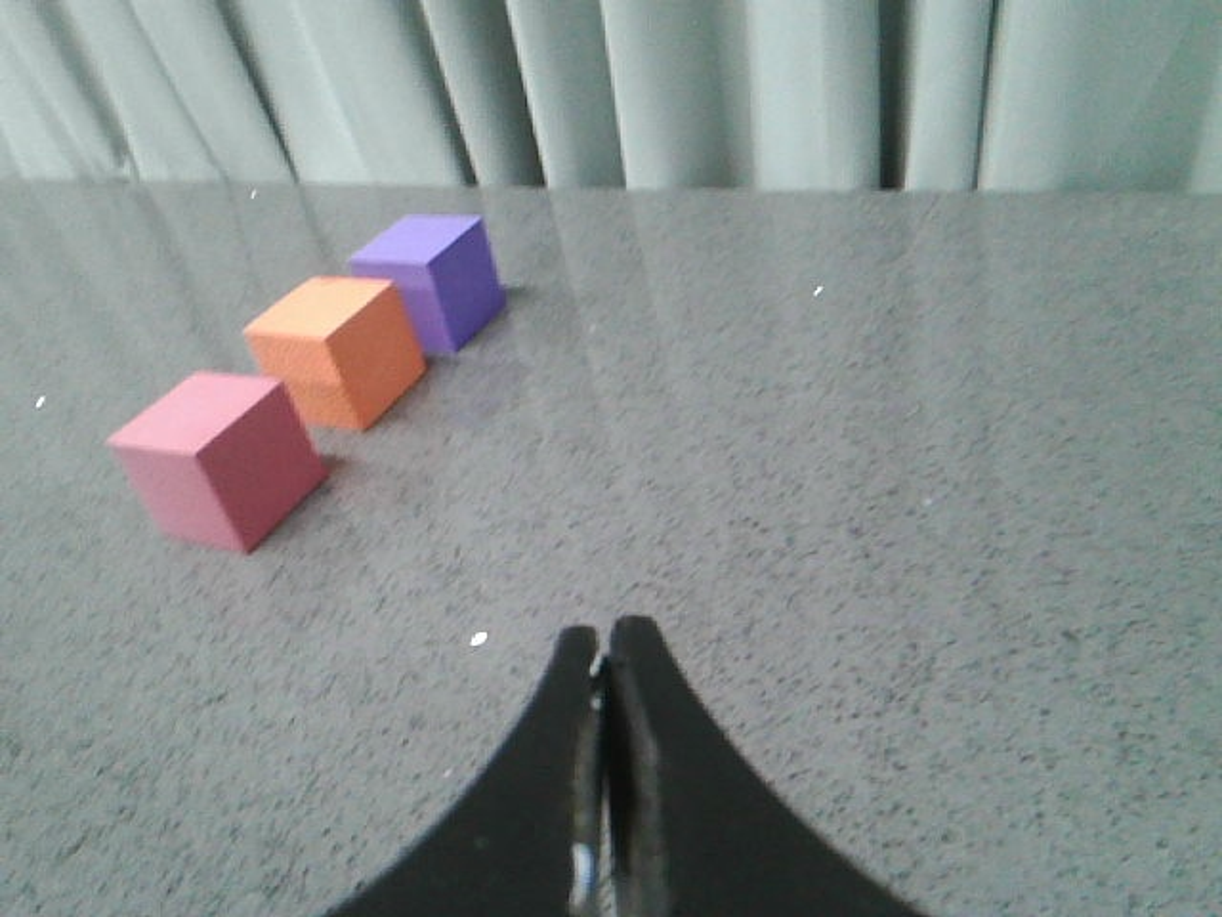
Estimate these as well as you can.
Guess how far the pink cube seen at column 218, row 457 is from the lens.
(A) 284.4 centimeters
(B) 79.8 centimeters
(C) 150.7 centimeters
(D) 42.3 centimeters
D
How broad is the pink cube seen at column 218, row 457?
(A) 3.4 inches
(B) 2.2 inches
A
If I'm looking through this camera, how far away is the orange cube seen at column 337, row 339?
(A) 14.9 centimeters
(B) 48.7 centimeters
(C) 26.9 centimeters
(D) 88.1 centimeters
B
